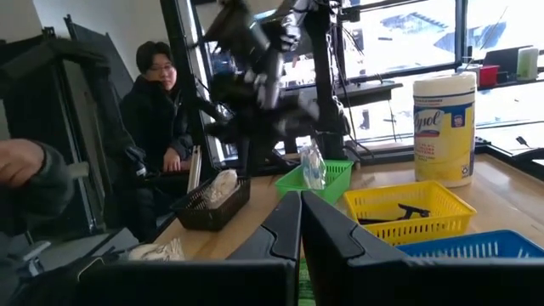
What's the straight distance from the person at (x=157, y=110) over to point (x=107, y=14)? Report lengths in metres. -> 2.00m
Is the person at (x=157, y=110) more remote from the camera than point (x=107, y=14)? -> No
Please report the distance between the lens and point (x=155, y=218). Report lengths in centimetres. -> 140cm
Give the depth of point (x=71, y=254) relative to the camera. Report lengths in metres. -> 2.06m
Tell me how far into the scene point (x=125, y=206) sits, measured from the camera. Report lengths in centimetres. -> 136cm
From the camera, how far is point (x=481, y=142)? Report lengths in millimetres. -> 676mm
